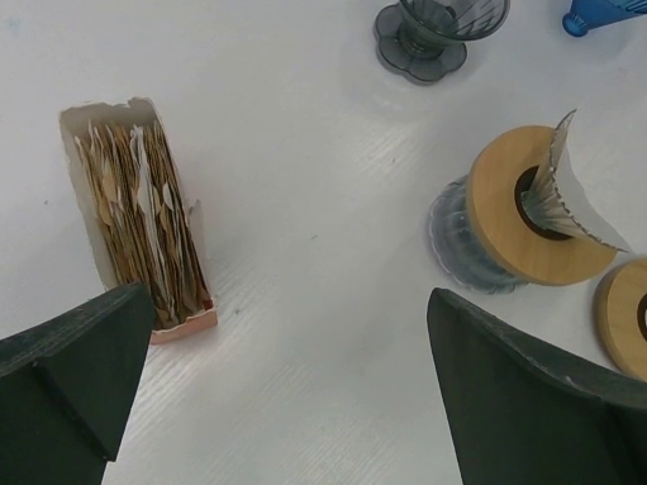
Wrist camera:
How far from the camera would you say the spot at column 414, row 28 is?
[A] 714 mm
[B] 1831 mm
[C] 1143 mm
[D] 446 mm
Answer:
D
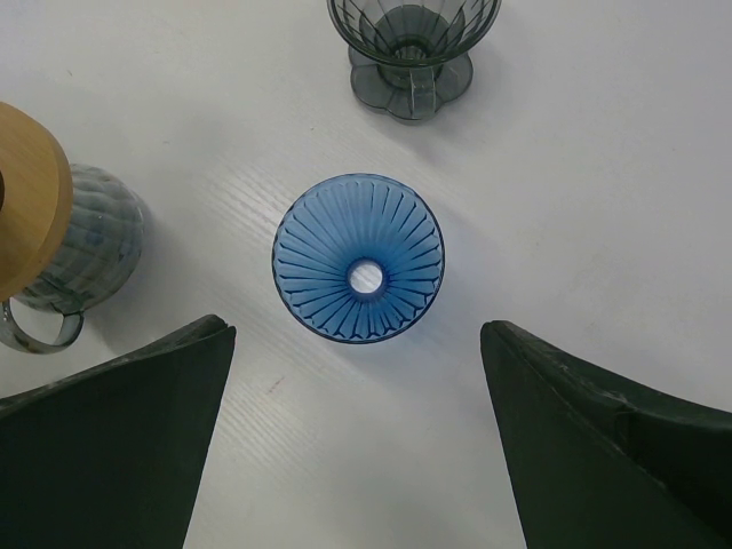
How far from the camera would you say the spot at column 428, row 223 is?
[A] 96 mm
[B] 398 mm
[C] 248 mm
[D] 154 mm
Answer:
C
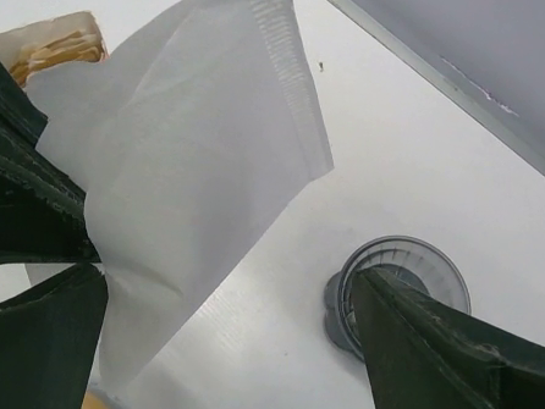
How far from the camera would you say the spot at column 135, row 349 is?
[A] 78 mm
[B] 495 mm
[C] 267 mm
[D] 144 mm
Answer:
D
